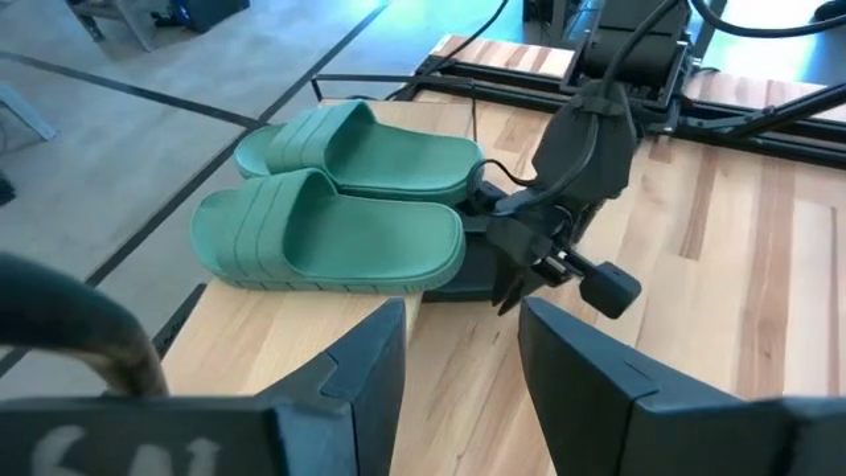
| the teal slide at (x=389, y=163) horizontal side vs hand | left |
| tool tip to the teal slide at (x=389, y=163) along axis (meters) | 0.331 |
